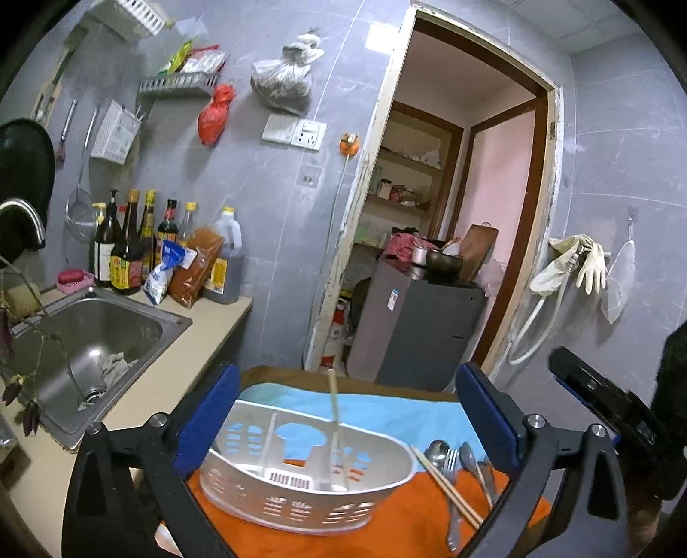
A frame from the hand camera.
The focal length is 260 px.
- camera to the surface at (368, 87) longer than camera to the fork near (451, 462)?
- yes
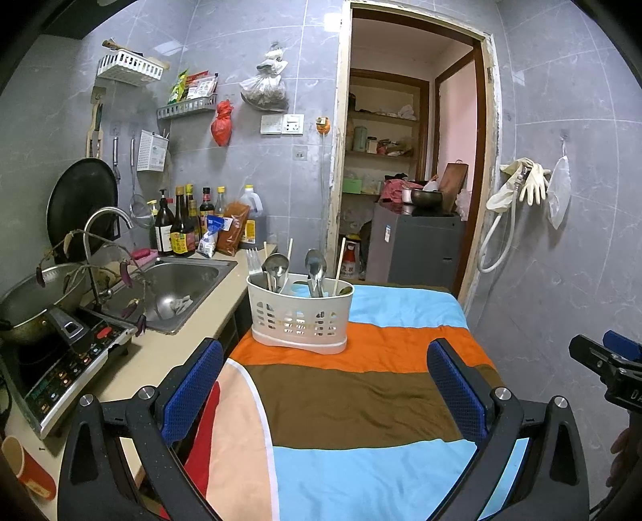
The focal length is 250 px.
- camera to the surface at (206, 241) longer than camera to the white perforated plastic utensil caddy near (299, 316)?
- yes
